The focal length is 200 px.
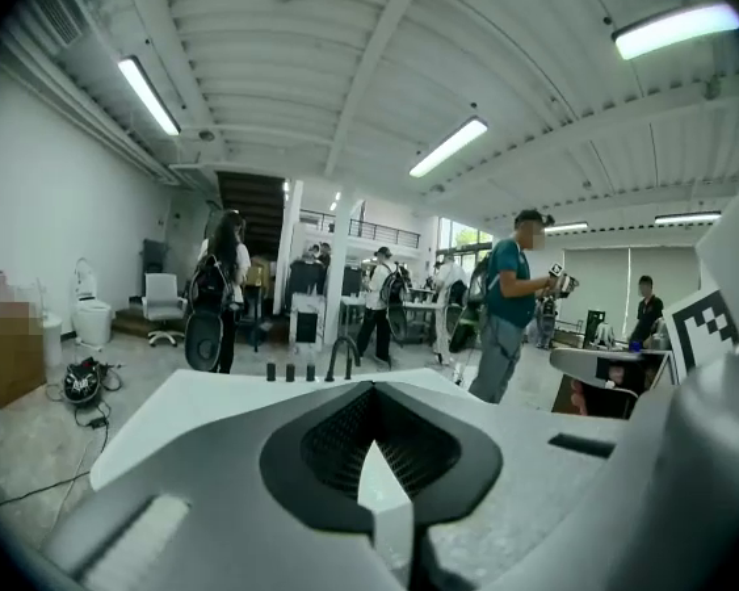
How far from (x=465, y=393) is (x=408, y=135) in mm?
2622

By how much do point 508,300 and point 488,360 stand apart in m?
0.415

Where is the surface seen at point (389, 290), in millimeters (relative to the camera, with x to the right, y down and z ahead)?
(249, -58, 2498)

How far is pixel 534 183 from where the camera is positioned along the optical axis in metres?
2.226

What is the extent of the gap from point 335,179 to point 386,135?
1220 mm

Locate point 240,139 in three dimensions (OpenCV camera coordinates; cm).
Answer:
(-183.2, -216.4, 205.6)

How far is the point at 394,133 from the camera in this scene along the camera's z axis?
192.2cm

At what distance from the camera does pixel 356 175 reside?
304.8 centimetres

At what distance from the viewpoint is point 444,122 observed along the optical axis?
1600mm

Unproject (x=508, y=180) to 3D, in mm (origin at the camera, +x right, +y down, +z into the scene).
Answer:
(2149, -1767, 2400)

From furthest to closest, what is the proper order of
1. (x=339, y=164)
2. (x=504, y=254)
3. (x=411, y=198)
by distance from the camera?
(x=411, y=198), (x=339, y=164), (x=504, y=254)

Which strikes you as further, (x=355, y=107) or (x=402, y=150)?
(x=402, y=150)

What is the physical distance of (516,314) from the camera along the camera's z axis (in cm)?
106.7

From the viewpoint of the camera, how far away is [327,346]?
3.086m

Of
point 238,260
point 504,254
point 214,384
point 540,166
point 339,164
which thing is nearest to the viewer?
point 214,384

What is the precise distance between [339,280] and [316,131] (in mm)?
2146

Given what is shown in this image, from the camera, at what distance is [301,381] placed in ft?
3.099

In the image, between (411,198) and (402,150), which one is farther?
(411,198)

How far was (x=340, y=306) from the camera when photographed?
126.66 inches

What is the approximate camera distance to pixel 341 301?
318.7 cm

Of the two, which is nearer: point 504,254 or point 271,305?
point 504,254

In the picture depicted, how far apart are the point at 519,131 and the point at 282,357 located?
150.31 inches

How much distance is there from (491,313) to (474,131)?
5.257ft
